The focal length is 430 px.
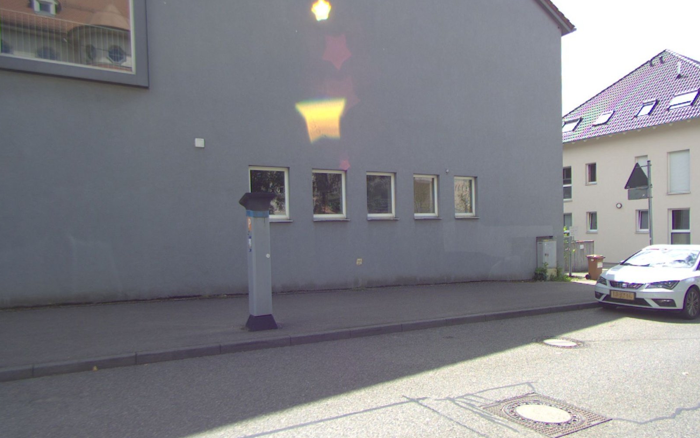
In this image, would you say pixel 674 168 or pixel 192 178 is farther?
pixel 674 168

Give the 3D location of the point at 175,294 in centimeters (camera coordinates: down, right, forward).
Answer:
(147, -354, 863)

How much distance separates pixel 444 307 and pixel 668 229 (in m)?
21.7

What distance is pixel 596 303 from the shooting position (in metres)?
9.69

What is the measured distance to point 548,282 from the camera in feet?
40.6

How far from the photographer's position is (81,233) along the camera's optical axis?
319 inches

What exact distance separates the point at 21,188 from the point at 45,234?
2.79 feet

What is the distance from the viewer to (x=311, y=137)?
10.7m

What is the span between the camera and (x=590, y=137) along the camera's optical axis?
87.3 ft

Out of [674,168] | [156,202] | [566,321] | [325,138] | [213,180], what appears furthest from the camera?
[674,168]

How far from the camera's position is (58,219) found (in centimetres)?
794

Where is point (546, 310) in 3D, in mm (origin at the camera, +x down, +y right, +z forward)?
(1812, 4065, 8791)

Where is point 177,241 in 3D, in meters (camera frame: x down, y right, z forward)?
(0.45, -3.63, 9.01)

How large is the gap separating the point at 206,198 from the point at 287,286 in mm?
2659

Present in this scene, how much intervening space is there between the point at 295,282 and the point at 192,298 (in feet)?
8.86

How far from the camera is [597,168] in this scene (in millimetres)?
26239

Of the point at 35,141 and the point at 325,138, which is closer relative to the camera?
the point at 35,141

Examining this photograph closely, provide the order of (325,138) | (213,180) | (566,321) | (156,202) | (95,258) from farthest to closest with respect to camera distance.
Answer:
(325,138) → (213,180) → (156,202) → (95,258) → (566,321)

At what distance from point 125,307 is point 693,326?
967 centimetres

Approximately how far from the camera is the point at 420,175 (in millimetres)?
14076

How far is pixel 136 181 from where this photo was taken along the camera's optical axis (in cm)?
862

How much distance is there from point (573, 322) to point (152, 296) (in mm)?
7799

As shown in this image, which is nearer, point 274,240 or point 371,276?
point 274,240
